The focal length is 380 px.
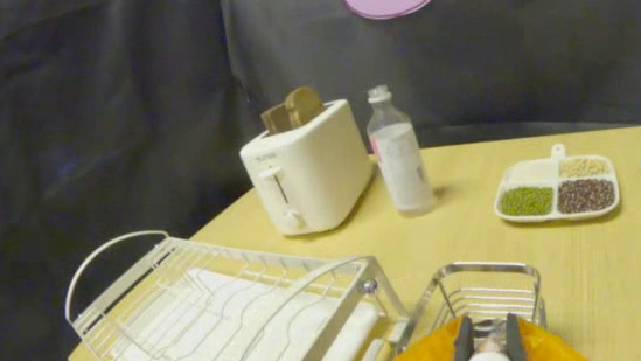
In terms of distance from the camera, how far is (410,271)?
0.410 metres

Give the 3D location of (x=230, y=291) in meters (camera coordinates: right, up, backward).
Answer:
(-0.135, -0.164, -0.497)

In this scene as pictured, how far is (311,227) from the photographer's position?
555 millimetres

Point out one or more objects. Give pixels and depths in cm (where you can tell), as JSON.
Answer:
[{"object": "white wire dish rack", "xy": [231, 333]}, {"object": "clear bottle", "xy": [399, 151]}, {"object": "cream toaster", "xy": [308, 178], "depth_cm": 52.4}, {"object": "small wire basket", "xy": [487, 286]}]

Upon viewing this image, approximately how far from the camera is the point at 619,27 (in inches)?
17.96

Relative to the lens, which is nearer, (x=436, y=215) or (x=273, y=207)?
(x=436, y=215)

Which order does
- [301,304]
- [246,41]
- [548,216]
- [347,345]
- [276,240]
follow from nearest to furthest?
[347,345]
[548,216]
[301,304]
[276,240]
[246,41]

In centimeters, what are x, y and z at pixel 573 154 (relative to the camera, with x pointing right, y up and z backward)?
(36.2, 4.4, -46.4)

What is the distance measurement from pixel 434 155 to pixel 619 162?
0.327m

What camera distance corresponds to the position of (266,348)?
1.211 ft

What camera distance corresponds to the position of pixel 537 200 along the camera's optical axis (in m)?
0.391

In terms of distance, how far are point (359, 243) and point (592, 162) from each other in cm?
33.7

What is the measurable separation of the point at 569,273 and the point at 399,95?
2.018 feet

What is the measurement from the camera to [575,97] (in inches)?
22.59

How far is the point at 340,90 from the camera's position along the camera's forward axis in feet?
2.978

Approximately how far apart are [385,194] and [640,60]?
1.718 feet

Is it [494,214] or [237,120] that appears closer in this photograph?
[494,214]

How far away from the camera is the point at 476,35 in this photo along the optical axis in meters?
0.641
